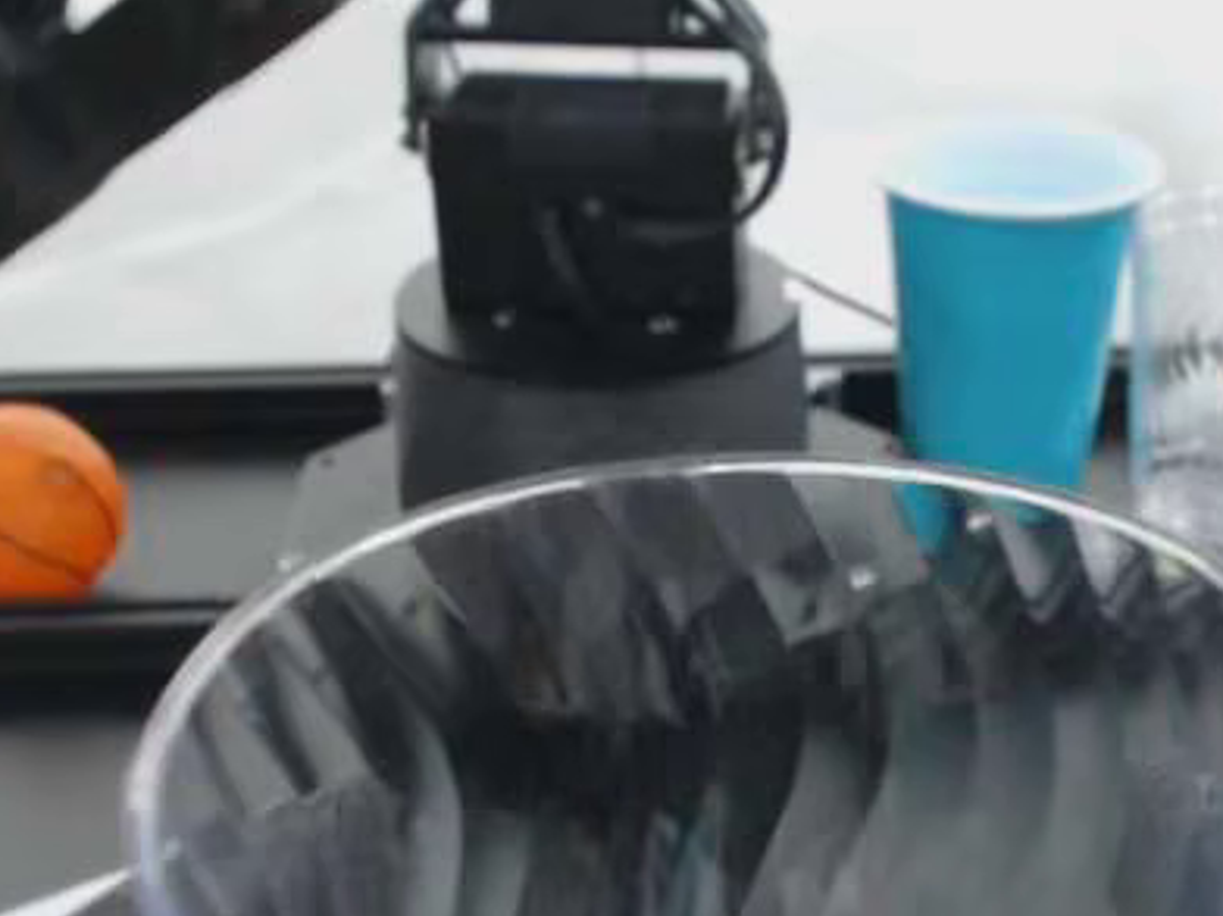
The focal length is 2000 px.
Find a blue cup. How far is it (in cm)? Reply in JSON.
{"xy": [1011, 217], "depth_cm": 61.5}
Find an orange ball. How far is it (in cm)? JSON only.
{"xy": [17, 498], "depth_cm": 60.2}
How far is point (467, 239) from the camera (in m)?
0.546
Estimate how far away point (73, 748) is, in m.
0.569
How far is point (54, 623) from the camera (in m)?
0.599
